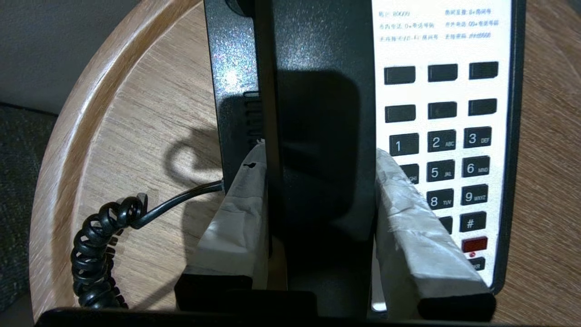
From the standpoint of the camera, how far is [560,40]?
0.22 m

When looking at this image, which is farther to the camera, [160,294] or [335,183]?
[160,294]

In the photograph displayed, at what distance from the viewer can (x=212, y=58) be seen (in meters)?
0.15

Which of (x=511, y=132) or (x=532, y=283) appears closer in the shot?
(x=511, y=132)

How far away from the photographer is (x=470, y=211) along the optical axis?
158 millimetres

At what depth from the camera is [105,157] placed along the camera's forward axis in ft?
0.56

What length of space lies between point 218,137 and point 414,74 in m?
0.11

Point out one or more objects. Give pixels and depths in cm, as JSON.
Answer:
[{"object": "handset", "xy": [317, 114], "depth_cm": 10.5}]

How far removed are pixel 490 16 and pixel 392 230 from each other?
123mm

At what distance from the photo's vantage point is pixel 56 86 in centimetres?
43.1

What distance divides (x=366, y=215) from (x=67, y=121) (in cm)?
16.9

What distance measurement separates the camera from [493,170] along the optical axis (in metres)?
0.16

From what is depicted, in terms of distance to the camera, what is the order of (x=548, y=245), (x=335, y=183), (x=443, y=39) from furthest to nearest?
1. (x=548, y=245)
2. (x=443, y=39)
3. (x=335, y=183)

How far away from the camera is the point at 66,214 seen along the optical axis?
164 millimetres

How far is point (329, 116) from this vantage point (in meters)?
0.11

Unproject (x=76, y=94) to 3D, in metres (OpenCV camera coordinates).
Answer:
(-0.120, -0.038, 0.163)

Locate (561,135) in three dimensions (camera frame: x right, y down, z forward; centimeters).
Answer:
(20.9, -2.2, 23.0)

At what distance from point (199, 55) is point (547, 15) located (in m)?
0.24
